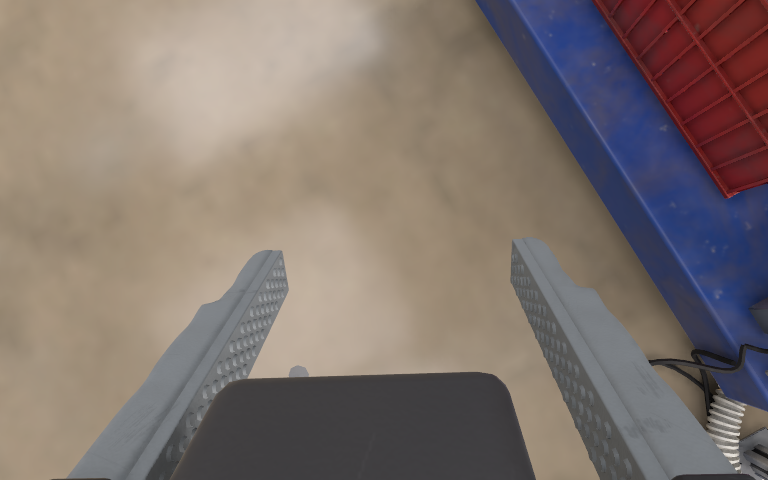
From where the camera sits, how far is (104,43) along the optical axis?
3.796ft

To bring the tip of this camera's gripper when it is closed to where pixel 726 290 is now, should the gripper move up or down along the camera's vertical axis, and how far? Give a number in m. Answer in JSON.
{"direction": "down", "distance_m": 0.077}

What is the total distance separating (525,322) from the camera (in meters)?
1.016

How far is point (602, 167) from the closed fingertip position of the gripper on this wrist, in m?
0.834

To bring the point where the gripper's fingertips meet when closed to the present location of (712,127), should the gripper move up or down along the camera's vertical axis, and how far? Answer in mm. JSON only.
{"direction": "up", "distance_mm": 193}

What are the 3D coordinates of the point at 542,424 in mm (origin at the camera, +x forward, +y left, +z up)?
(992, -338, -393)

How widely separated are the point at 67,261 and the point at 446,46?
1.030 metres

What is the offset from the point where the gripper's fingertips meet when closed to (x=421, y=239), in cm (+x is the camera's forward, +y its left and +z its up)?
(88.3, -8.0, 1.0)

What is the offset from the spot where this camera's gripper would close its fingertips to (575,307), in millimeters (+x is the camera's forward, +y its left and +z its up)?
(-51, -44, -8)

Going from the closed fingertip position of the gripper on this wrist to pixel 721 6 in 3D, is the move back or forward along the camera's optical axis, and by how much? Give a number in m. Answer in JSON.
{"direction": "forward", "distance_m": 0.468}

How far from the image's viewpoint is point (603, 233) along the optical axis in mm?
1025

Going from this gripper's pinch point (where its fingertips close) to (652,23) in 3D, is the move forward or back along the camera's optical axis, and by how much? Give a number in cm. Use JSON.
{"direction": "forward", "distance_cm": 59.8}

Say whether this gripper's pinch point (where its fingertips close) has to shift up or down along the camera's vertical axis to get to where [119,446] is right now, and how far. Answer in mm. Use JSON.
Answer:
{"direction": "down", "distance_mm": 28}

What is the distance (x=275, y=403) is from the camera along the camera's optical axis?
4.6 cm

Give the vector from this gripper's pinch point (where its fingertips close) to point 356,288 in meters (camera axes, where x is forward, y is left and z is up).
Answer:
(0.881, 0.067, -0.100)

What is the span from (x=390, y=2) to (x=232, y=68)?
412 mm

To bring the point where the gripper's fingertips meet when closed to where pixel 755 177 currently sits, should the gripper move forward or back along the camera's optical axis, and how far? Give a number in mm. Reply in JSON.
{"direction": "forward", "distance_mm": 565}

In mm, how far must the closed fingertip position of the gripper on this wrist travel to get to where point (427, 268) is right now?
881

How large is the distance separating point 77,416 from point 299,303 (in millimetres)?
570

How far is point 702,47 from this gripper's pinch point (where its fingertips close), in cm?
76.2
